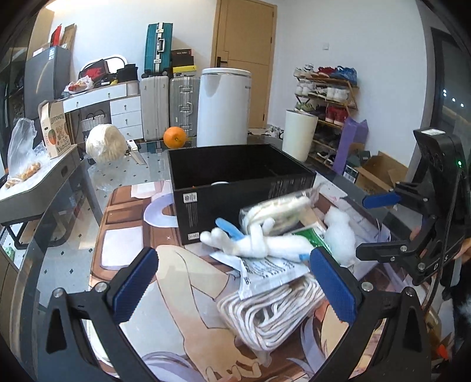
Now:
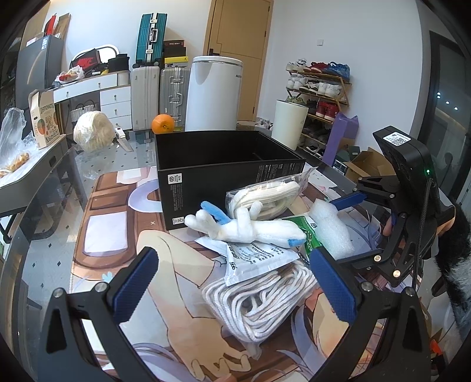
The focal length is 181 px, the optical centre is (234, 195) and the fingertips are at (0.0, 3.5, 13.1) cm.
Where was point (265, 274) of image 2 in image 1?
[277, 287]
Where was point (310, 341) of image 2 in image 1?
[318, 349]
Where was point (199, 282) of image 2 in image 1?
[214, 295]
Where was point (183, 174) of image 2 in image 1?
[198, 194]
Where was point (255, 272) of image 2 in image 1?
[267, 286]
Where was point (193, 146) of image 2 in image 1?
[206, 162]
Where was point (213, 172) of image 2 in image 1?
[227, 191]
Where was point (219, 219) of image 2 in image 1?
[233, 235]
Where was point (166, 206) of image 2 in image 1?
[182, 222]
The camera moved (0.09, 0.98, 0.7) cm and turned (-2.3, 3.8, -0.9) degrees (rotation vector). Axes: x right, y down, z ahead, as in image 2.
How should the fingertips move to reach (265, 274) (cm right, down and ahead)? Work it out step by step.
Same point in image 1: (277, 287)
Lens distortion: too large to triangulate
Estimated depth: about 13.7 cm
Right of the camera: about 2.6 cm
Down from the camera: about 6.5 cm
From the fingertips = (right, down, depth) - fingertips = (2.6, 6.5, 13.7) - (0.0, 3.5, 13.1) = (2.6, 3.0, 0.6) cm
Is that point where the fingertips would close? no
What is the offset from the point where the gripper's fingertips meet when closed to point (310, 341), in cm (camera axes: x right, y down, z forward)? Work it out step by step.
Same point in image 1: (318, 349)
Lens distortion: too large to triangulate
Estimated depth: about 10.2 cm
Right of the camera: about 6.2 cm
Down from the camera: about 11.9 cm
From the fingertips = (right, down, depth) - fingertips = (6.2, 11.9, 10.2) - (0.0, 3.5, 13.1) = (6.2, 8.4, -2.9) cm
Is that point where the fingertips would close? no
